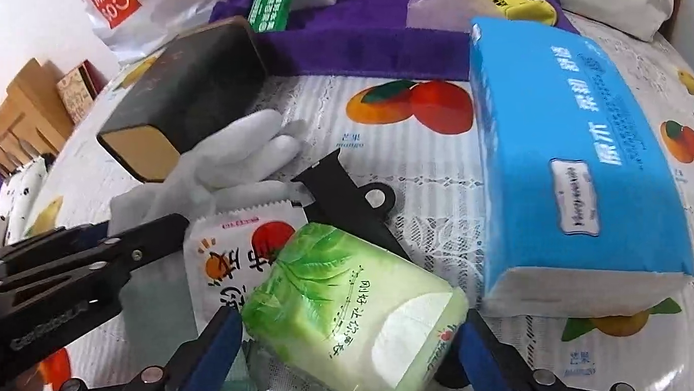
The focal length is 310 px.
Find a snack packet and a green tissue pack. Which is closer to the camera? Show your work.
Snack packet: at (235, 254), depth ≈ 13.8 cm
Green tissue pack: at (357, 325), depth ≈ 10.6 cm
Compare the depths: 10.6 < 13.8
Closer to the camera: green tissue pack
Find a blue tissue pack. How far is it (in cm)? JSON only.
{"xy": [576, 157], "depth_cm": 8.5}
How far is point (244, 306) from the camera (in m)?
0.123
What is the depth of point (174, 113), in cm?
14.9
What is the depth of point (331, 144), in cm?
18.6
